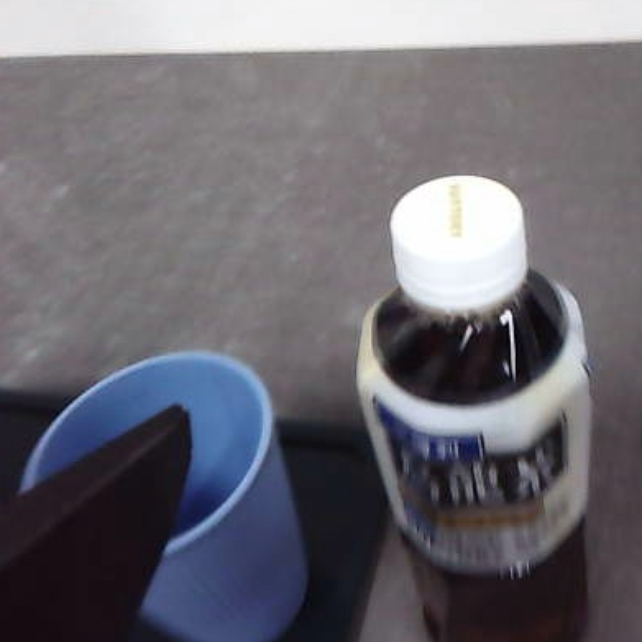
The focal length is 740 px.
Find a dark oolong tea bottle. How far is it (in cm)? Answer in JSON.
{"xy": [478, 432], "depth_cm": 17.2}
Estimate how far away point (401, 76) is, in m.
0.633
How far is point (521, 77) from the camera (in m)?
0.607
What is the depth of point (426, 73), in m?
0.630
